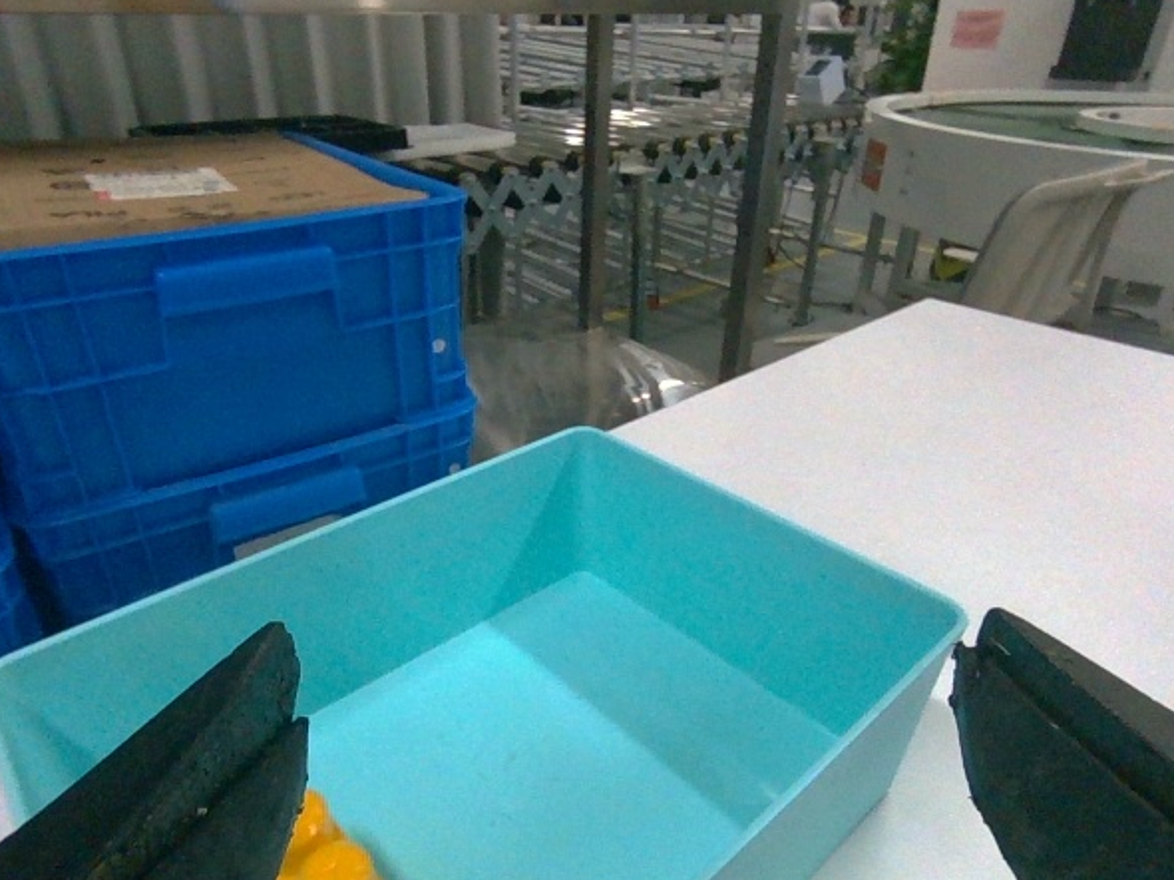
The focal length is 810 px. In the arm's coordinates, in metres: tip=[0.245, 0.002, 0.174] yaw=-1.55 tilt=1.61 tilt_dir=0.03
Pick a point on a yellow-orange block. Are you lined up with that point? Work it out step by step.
Yellow-orange block: pixel (331, 871)
Spot straight below the gripper: below the image
Offset right in the image ≈ -0.087 m
Offset up in the image ≈ 0.097 m
Image right, in the arm's axes = (cos(yaw), sin(yaw)) = (cos(-1.55), sin(-1.55)) = (0.021, -1.000)
Image up, in the arm's axes = (-sin(yaw), cos(yaw)) = (1.000, 0.021)
Move = offset right * image right + offset up * image up = -0.087 * (0.021, -1.000) + 0.097 * (1.000, 0.021) = (0.095, 0.089) m
Goal = tip + move = (0.245, 0.002) + (0.095, 0.089) = (0.340, 0.091) m
Distance to move = sqrt(0.095^2 + 0.089^2) = 0.130 m
Lined up (within 0.02 m)? 0.130 >= 0.02, so no
